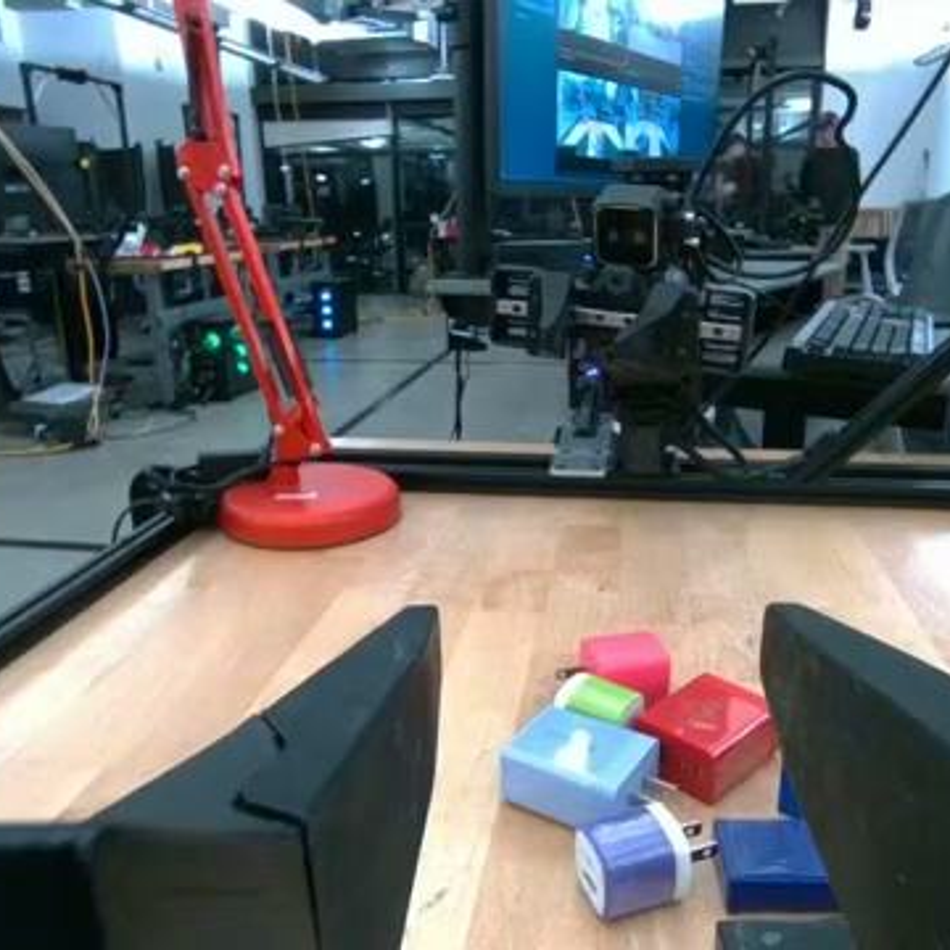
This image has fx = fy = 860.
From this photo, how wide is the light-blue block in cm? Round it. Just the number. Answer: 6
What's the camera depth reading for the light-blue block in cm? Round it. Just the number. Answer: 36
